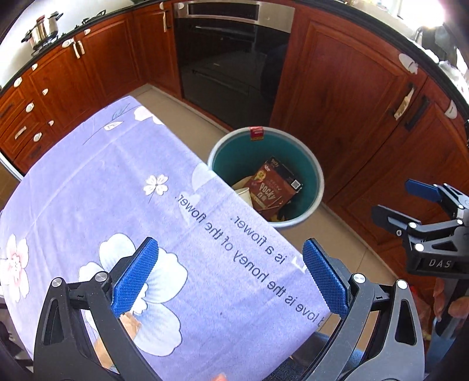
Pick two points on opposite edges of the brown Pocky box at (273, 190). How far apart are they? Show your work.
Physical size ≈ 10.0 cm
Edges: (256, 173), (285, 203)
Size in the image = √((285 − 256)² + (203 − 173)²) = 42 px
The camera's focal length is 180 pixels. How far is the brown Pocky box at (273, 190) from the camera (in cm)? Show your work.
Depth = focal length × physical size / size in the image = 180 × 10.0 / 42 = 42.9 cm
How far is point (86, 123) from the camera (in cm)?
32.7
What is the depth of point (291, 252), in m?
0.209
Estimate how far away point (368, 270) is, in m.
0.617
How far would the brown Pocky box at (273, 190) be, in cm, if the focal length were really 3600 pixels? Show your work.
Depth = focal length × physical size / size in the image = 3600 × 10.0 / 42 = 857.1 cm
